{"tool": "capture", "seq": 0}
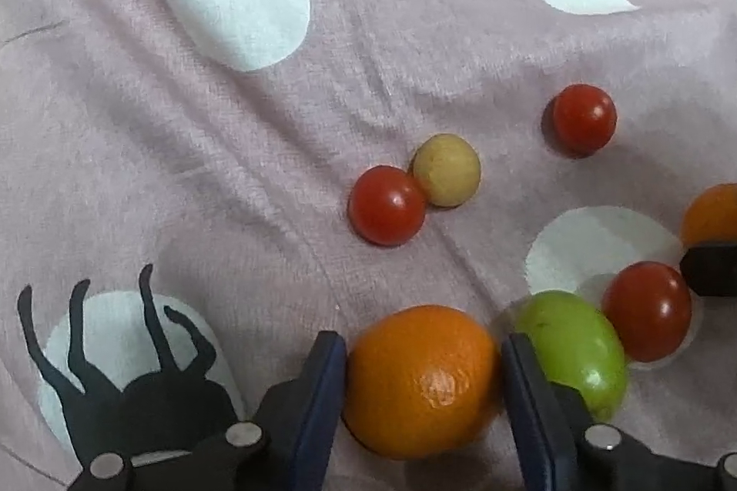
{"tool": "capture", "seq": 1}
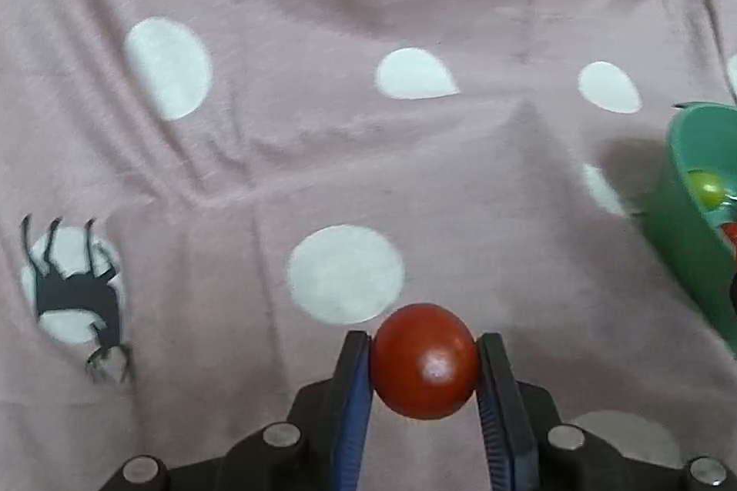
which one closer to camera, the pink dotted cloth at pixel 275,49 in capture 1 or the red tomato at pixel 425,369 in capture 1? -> the red tomato
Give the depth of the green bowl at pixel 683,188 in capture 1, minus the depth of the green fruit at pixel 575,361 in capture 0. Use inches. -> 4.6 in
